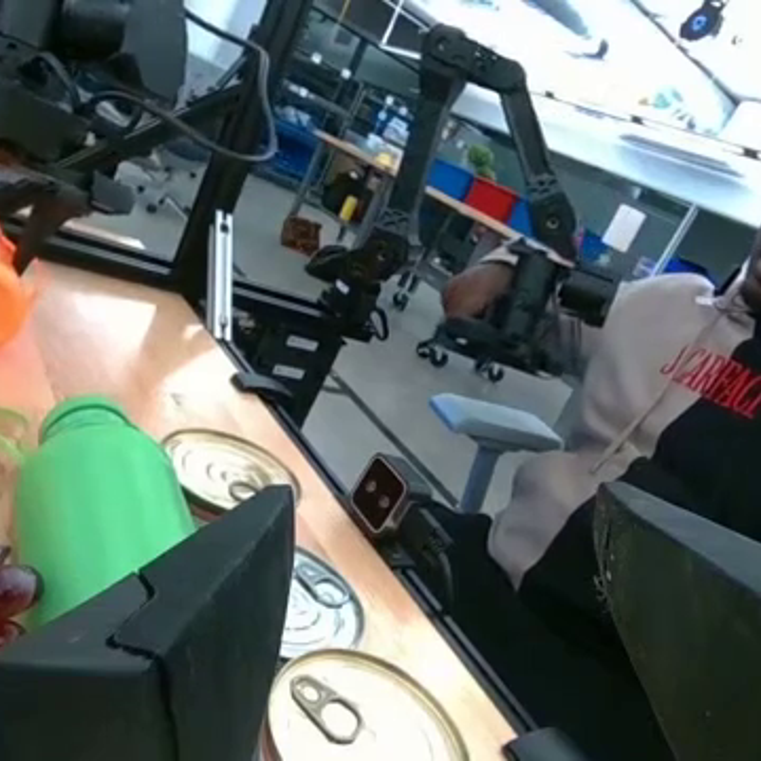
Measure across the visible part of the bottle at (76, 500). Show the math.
Actual span ≈ 7.1 cm
Opposite edges: (16, 536), (162, 449)
Apparent span = √((162 − 16)² + (536 − 449)²) = 170 px
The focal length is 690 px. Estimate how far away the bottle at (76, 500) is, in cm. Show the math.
Distance = focal length × actual span ÷ apparent span = 690 × 7.1 ÷ 170 = 28.8 cm
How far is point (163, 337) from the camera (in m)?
0.646
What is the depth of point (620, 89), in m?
4.568
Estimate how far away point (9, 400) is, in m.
0.435
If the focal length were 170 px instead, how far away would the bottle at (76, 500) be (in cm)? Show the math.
Distance = focal length × actual span ÷ apparent span = 170 × 7.1 ÷ 170 = 7.1 cm
